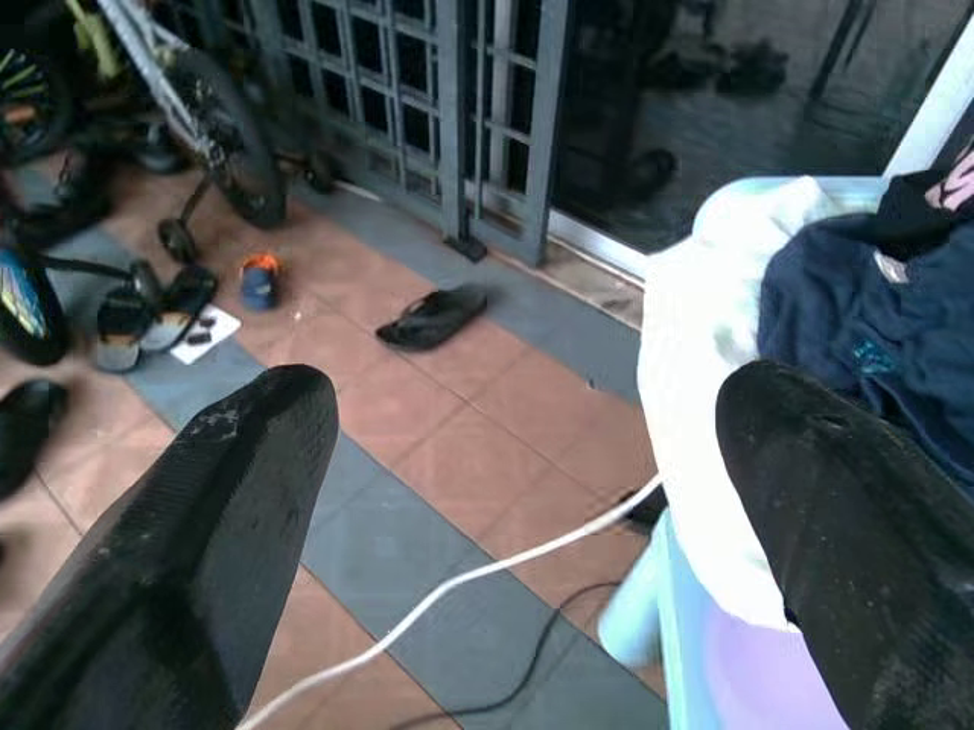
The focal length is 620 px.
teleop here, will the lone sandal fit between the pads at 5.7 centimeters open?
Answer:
nope
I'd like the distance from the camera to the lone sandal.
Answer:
~118.3 centimeters
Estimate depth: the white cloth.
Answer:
~31.3 centimeters
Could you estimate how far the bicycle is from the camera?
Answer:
~123.9 centimeters
